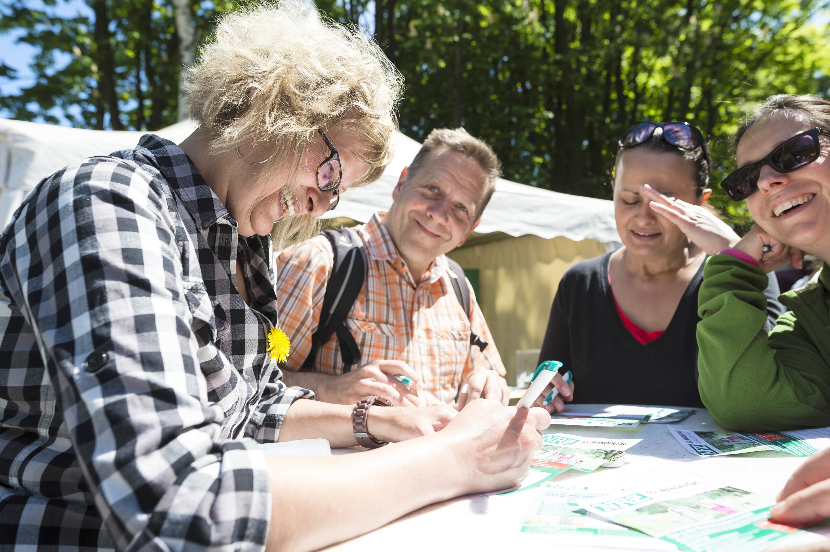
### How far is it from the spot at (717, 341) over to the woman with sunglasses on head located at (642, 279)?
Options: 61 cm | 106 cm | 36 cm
36 cm

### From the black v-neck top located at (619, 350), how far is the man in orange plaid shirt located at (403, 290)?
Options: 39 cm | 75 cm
39 cm

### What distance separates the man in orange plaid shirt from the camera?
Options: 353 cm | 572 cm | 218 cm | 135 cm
135 cm

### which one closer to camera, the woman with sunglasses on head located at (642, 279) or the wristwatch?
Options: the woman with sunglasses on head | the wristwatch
the wristwatch

